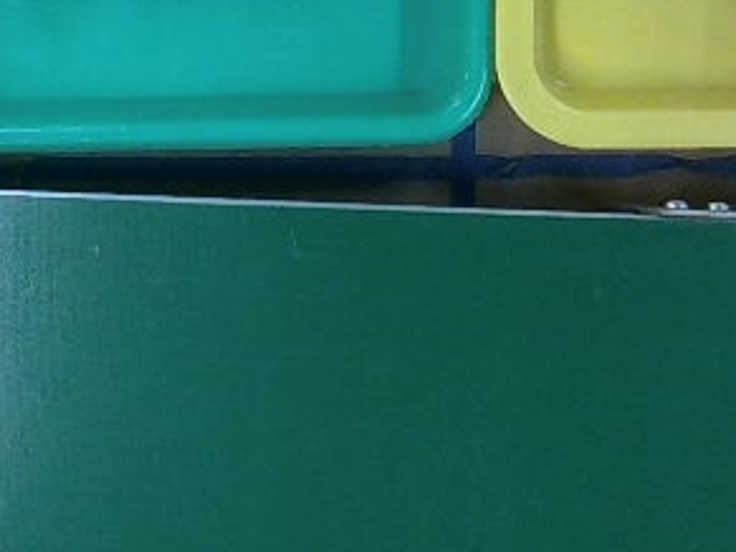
The depth of pixel <529, 449> is 43 cm.
Pixel <299, 406> has a depth from the camera of 42 cm.
Measured from the camera, pixel <183, 350> is 41 cm away.
The camera sees pixel <615, 320> at a depth of 42 cm.
Straight-line distance, pixel <451, 343> to pixel <309, 183>: 10 cm.
The range from the camera to pixel <309, 183> is 48 cm.
Pixel <451, 343> has a depth from the camera of 42 cm.
